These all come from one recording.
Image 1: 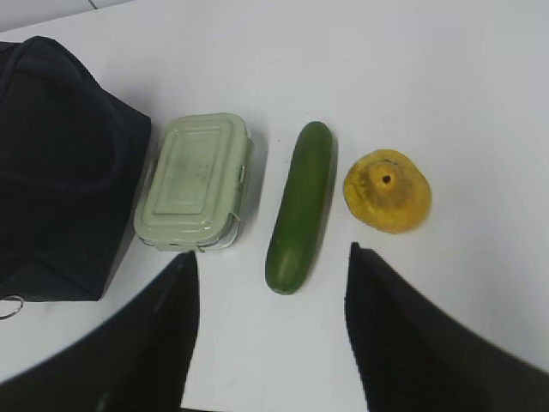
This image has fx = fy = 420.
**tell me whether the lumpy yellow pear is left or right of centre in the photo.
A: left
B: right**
B

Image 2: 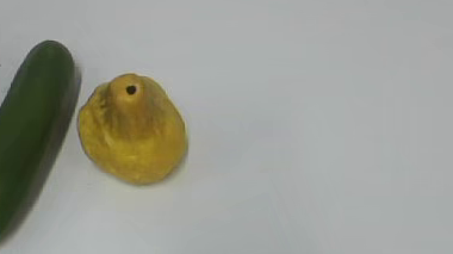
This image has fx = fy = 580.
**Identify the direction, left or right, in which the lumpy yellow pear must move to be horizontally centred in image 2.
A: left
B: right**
B

